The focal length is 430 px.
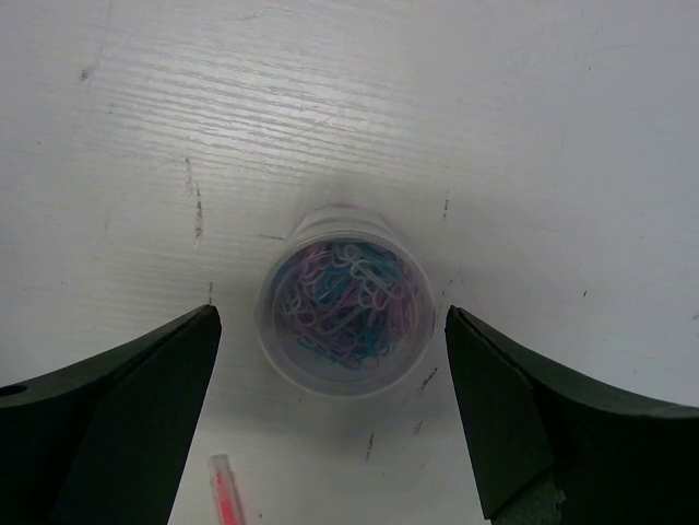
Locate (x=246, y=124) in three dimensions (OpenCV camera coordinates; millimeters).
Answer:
(-42, -59, 174)

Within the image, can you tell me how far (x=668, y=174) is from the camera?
0.189 meters

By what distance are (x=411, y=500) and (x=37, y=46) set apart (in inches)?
10.22

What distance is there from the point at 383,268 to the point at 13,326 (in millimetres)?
167

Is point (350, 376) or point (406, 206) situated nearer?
point (350, 376)

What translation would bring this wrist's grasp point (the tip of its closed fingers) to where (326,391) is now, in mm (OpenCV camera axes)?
(-2, 27, 2)

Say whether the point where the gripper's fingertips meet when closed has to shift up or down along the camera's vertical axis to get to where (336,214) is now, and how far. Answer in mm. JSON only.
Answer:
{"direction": "up", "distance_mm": 39}

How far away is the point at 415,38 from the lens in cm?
17.1

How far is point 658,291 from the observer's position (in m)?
0.200

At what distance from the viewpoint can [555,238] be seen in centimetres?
19.2

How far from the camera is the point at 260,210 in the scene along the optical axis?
0.597 ft

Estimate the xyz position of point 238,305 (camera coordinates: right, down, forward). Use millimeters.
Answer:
(-49, 16, 190)

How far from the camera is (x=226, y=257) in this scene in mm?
185

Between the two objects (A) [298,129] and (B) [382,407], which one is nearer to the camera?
(A) [298,129]

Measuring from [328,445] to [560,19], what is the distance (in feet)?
0.702

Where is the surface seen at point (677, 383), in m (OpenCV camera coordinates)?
(0.164, 0.057, 0.211)

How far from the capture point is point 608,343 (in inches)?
8.06

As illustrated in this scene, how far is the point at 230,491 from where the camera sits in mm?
209

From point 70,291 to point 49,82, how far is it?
0.279 ft

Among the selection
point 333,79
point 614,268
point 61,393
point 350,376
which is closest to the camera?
point 61,393

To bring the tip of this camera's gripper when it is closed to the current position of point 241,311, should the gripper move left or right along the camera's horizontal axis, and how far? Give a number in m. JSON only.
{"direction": "left", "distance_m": 0.042}

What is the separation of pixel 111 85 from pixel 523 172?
174mm

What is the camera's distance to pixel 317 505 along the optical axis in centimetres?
21.4

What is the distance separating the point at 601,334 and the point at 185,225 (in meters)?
0.198

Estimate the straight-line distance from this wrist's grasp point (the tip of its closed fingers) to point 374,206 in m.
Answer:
0.058

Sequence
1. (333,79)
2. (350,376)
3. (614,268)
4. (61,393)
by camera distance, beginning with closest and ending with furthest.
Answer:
(61,393) → (350,376) → (333,79) → (614,268)
